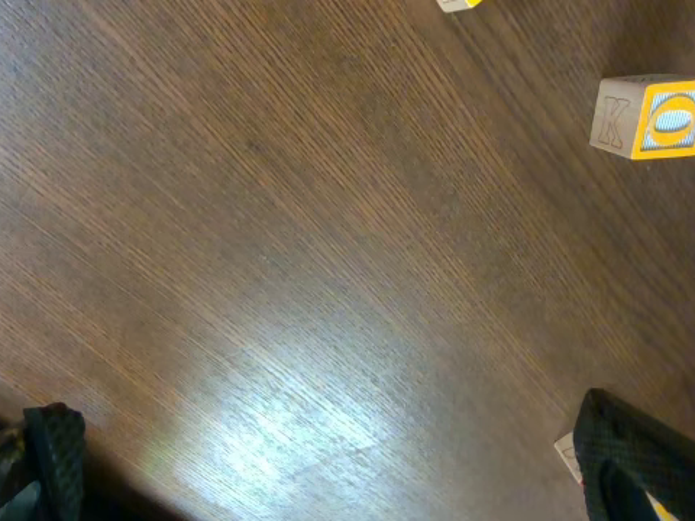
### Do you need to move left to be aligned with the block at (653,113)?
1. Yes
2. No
2.

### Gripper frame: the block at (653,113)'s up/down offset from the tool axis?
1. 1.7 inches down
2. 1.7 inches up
2.

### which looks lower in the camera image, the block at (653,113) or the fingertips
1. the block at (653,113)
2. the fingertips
2.

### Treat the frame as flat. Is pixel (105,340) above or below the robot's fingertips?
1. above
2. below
1.

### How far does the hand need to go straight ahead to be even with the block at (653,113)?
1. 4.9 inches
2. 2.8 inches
1.

